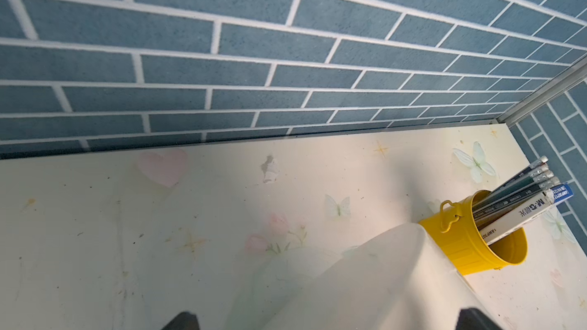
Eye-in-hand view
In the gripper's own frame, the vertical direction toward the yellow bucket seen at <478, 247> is down.
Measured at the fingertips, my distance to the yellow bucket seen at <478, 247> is 12.5 inches.
